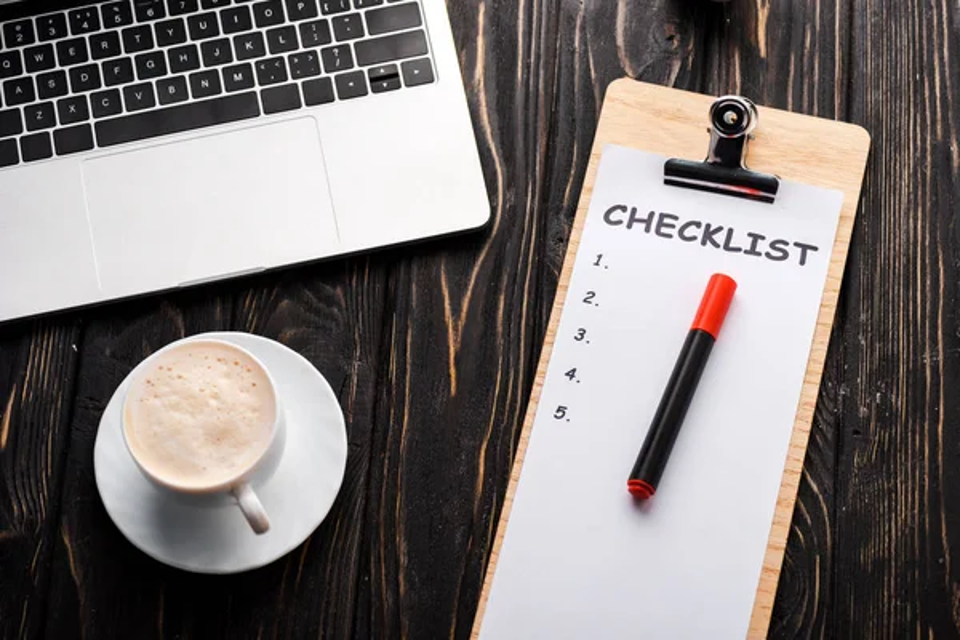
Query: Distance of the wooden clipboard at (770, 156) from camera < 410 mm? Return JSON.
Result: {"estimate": false}
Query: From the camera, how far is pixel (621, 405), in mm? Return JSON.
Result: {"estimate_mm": 912}
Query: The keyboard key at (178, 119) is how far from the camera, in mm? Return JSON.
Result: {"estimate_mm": 930}
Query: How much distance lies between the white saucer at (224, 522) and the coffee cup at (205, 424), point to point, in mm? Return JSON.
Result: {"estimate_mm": 64}
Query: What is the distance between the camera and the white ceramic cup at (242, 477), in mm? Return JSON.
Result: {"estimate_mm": 842}
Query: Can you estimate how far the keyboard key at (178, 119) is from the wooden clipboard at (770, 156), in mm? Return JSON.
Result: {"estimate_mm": 334}
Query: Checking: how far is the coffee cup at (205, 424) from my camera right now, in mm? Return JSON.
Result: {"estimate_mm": 856}
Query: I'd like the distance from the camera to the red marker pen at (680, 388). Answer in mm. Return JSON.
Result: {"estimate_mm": 896}
